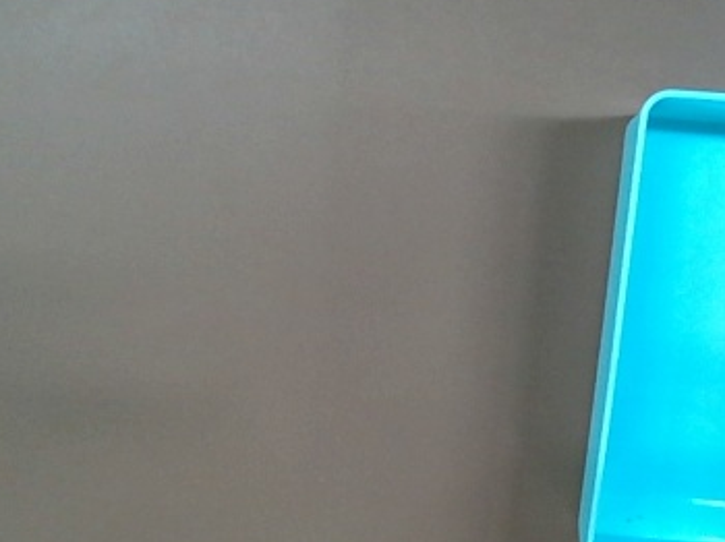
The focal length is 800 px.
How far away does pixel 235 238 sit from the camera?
22.46 inches

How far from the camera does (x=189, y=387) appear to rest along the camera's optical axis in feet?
1.950

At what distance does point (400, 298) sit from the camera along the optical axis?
55.9 centimetres

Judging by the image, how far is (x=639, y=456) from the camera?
548 millimetres

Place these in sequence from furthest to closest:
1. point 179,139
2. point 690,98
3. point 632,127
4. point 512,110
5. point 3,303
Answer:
point 3,303 > point 179,139 > point 512,110 > point 632,127 > point 690,98

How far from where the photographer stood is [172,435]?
603 mm

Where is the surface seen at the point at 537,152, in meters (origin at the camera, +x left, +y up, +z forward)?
(-0.116, 0.078, 0.528)

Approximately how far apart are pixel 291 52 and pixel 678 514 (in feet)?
1.377

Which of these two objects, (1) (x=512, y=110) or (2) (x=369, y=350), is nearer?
(1) (x=512, y=110)

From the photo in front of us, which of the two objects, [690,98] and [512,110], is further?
[512,110]

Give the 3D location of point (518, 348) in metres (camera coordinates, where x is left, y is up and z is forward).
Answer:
(-0.110, -0.054, 0.551)

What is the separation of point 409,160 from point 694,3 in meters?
0.205

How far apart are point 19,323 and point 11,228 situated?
70mm

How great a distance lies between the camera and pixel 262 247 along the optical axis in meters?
0.568

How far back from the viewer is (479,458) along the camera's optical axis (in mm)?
568

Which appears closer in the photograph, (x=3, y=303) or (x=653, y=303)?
(x=653, y=303)

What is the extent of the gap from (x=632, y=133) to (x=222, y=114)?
0.268 metres

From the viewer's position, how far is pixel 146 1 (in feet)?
1.817

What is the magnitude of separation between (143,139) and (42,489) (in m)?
0.282

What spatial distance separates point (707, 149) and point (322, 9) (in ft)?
0.872

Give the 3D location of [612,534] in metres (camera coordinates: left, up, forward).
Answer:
(-0.183, -0.193, 0.560)

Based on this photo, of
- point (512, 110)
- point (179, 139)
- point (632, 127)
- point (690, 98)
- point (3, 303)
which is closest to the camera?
point (690, 98)

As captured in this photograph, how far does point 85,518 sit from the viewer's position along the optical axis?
0.626 metres
